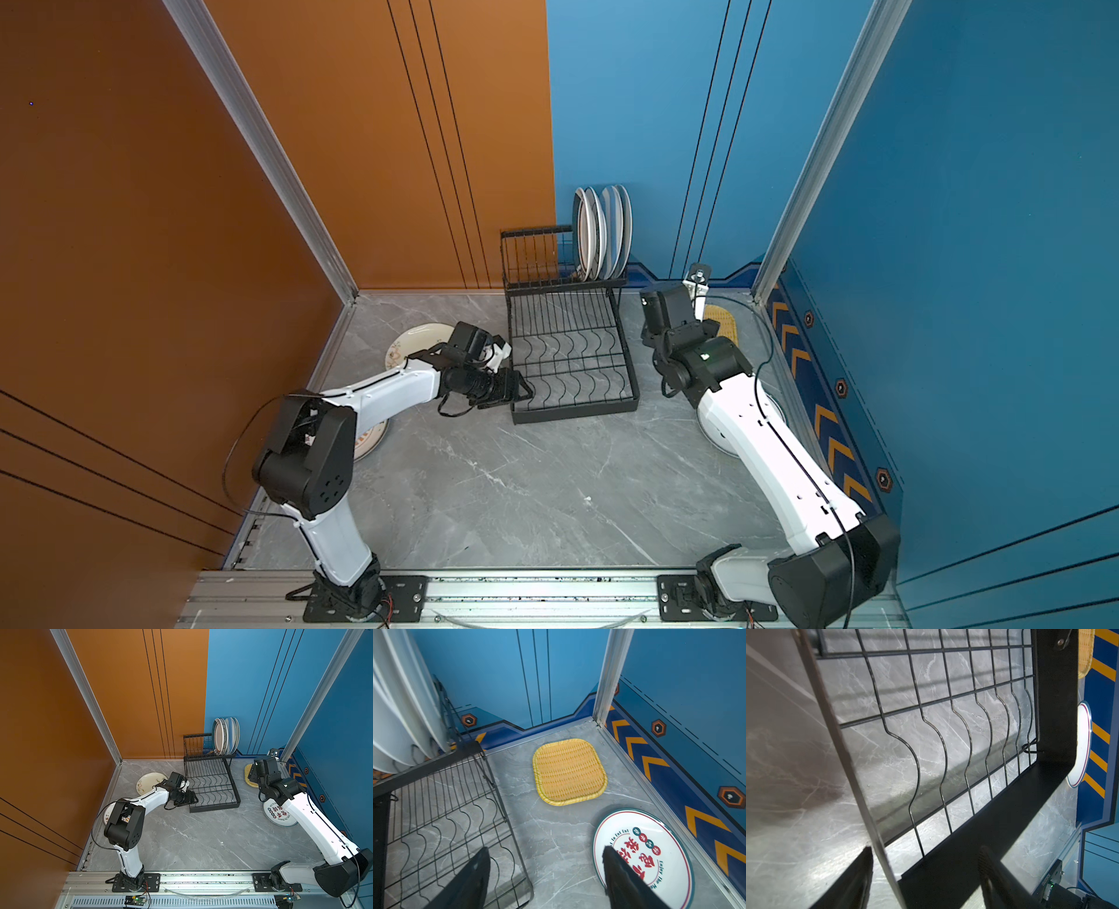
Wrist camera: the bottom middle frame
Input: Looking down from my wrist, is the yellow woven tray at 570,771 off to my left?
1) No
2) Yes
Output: 1) No
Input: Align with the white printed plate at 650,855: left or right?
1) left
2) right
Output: 2) right
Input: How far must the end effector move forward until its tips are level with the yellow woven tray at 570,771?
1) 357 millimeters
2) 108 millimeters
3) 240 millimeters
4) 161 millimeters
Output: 1) 357 millimeters
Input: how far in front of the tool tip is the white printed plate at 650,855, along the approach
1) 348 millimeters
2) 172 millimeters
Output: 2) 172 millimeters
